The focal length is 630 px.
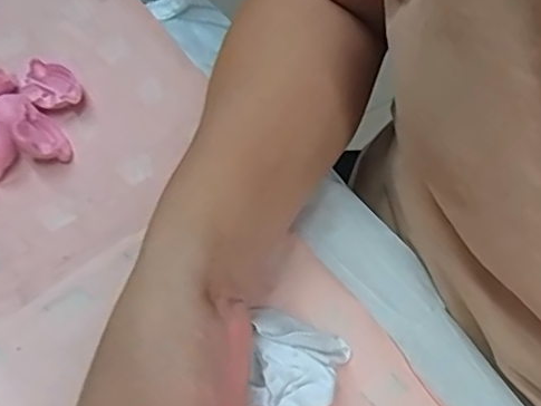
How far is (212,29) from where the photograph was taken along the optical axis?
424 millimetres

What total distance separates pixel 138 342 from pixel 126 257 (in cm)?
11.4

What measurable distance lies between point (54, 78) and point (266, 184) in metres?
0.17

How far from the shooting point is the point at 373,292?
0.32 metres

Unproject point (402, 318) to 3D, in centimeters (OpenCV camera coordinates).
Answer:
(6.7, 5.8, 30.9)

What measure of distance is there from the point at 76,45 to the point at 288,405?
0.878 feet

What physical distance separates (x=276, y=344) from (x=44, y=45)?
25.1 cm

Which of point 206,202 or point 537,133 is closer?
point 537,133

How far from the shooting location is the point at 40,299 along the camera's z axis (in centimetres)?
33.9

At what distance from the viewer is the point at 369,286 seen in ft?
1.05

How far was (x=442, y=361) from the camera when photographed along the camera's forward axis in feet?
0.96

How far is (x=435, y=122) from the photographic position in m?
0.25

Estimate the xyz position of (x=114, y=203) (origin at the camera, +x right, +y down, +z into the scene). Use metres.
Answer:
(-0.081, 0.001, 0.367)

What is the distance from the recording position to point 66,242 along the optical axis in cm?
35.8

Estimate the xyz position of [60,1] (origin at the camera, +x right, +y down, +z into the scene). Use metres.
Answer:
(-0.130, -0.129, 0.447)

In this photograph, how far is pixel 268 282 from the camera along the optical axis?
0.33 meters

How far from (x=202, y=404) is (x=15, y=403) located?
0.12 m

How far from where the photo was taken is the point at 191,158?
306 mm

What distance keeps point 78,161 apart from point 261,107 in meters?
0.12
